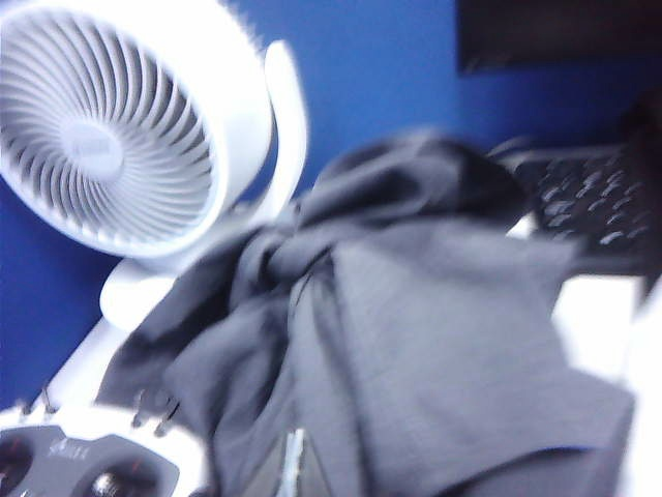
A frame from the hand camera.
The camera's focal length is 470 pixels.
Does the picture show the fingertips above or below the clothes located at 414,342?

Below.

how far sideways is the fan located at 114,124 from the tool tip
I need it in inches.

6.3 in left.

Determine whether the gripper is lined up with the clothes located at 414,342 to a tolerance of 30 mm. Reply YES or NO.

NO.

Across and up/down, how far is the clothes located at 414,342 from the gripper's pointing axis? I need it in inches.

1.6 in right and 2.3 in down.

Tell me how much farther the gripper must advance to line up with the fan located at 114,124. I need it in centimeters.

28.6 cm.

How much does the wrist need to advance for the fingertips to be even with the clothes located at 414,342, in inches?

3.9 in.

